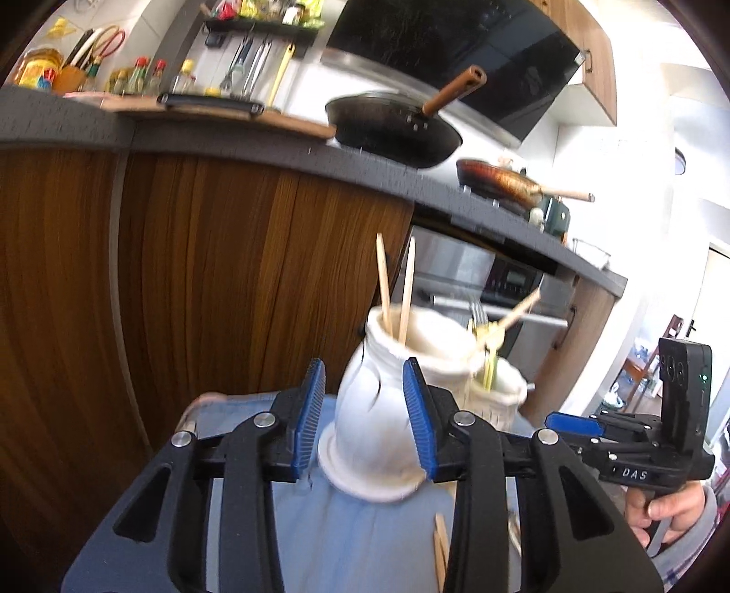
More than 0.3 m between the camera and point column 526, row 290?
yes
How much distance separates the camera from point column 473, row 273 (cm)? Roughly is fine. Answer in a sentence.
In camera coordinates, point column 473, row 273 has a depth of 51 cm.
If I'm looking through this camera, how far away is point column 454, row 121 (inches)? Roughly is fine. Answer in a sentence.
Relative to the camera, point column 454, row 121 sits at a depth of 36 in.
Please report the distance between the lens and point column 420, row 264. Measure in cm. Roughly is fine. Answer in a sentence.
Measured from the camera, point column 420, row 264 is 47 cm away.
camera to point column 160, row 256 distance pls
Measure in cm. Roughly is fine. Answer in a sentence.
The distance between the lens and point column 160, row 256 is 34 cm.
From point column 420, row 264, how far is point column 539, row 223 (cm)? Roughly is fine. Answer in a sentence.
The vector from point column 420, row 264 to point column 539, row 223 has a length of 85 cm.
